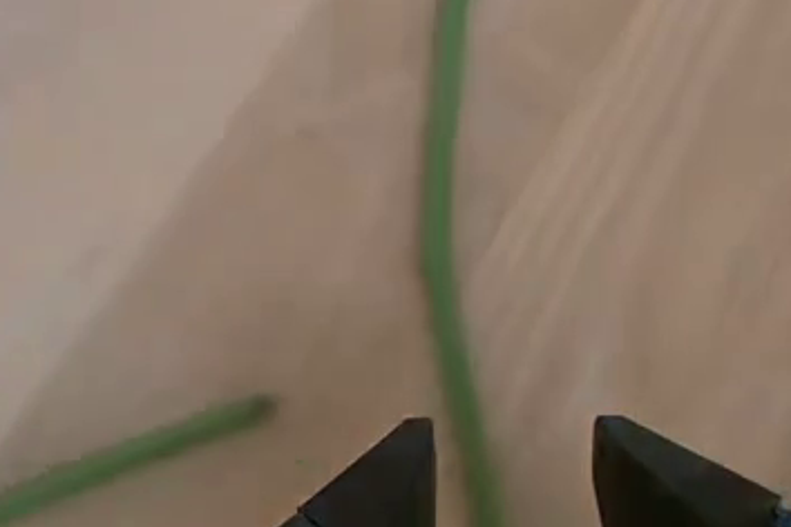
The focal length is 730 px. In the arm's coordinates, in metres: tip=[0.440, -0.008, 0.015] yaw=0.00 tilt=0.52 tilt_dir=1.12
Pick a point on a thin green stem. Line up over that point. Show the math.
Thin green stem: at (443, 304)
Going straight down, the gripper lands at: (481, 455)
Gap right in the image ≈ -0.007 m
Gap up in the image ≈ 0.025 m
Image right, in the arm's axes = (cos(yaw), sin(yaw)) = (cos(0.00), sin(0.00)) = (1.000, 0.000)
Image up, in the arm's axes = (-sin(yaw), cos(yaw)) = (0.000, 1.000)
Move = gap right × image right + gap up × image up = -0.007 × (1.000, 0.000) + 0.025 × (0.000, 1.000) = (-0.007, 0.025) m
Goal = tip + move = (0.440, -0.008) + (-0.007, 0.025) = (0.433, 0.017) m
Distance to move = √((-0.007)² + 0.025²) = 0.026 m
Lined up already (within 0.02 m)? 0.026 ≥ 0.02, so no
